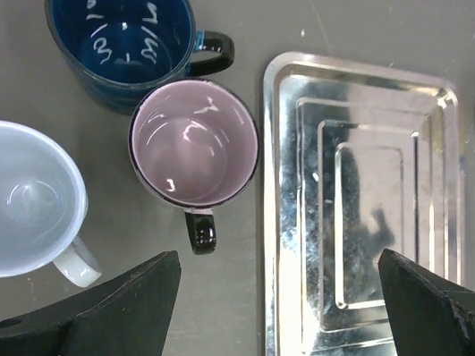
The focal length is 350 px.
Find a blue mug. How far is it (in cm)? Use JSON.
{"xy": [120, 40], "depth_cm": 28.0}
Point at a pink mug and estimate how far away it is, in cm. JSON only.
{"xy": [195, 144], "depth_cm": 31.9}
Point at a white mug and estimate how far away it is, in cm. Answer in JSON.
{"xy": [21, 210], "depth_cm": 23.8}
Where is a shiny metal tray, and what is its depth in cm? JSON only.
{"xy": [369, 179], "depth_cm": 38.8}
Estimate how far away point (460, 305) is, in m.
0.086
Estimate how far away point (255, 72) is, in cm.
34.0
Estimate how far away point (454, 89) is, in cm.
42.6
